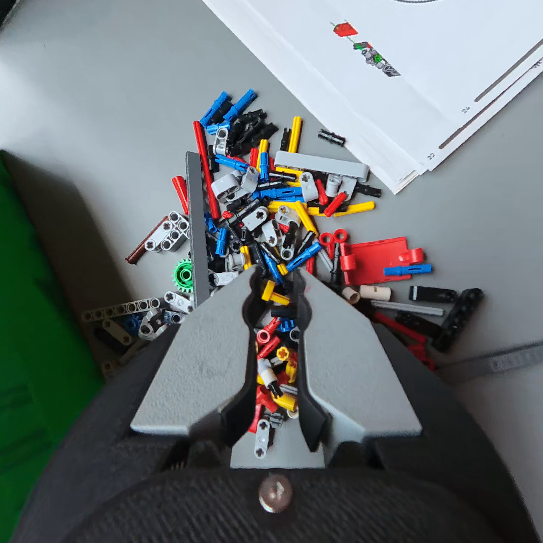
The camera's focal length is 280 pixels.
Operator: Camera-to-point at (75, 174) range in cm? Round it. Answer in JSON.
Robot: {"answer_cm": 21}
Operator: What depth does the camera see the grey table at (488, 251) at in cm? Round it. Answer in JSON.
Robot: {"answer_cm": 16}
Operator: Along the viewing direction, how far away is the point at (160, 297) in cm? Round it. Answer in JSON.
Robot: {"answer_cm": 18}
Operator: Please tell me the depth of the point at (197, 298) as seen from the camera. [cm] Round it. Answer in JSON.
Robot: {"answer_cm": 16}
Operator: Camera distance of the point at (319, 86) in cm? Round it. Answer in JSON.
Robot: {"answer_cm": 18}
